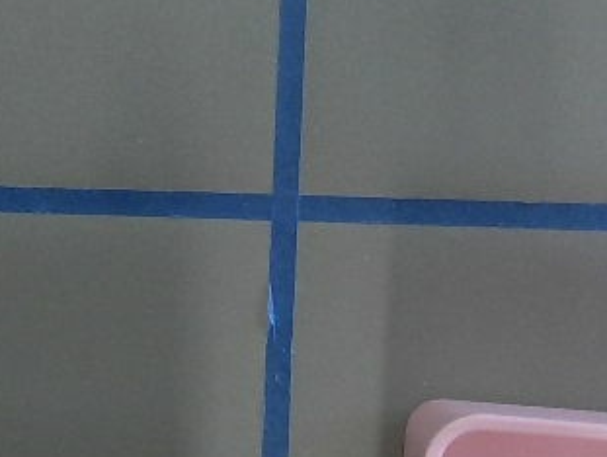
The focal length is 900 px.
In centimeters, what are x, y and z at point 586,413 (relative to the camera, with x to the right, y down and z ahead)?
(10.3, 6.8, 33.7)

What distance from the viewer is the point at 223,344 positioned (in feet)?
1.122

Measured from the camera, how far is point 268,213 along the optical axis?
1.131 ft

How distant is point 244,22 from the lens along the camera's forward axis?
0.348m

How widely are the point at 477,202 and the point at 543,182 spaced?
2.6 centimetres

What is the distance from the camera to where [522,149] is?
13.66 inches

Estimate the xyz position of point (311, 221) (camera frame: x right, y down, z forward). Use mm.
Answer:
(3, -3, 345)

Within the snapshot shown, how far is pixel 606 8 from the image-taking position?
0.350 meters

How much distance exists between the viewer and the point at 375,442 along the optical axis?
1.118ft

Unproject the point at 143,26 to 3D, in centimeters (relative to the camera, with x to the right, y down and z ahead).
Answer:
(-6.2, -7.8, 34.8)

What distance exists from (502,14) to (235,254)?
13.5 centimetres

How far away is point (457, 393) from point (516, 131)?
10.1 cm

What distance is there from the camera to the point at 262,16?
0.348m

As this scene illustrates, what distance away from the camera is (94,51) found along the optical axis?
347 millimetres

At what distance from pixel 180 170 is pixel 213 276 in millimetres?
42

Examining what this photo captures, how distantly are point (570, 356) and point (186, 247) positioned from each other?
0.492ft

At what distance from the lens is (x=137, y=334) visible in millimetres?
342
